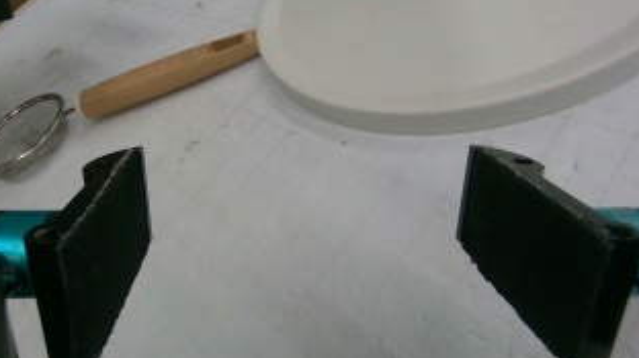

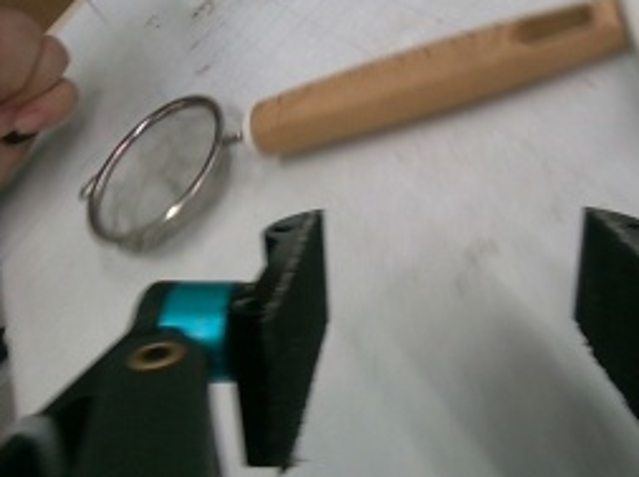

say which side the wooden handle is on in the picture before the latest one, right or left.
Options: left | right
left
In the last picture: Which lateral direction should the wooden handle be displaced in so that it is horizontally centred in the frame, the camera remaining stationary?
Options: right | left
left
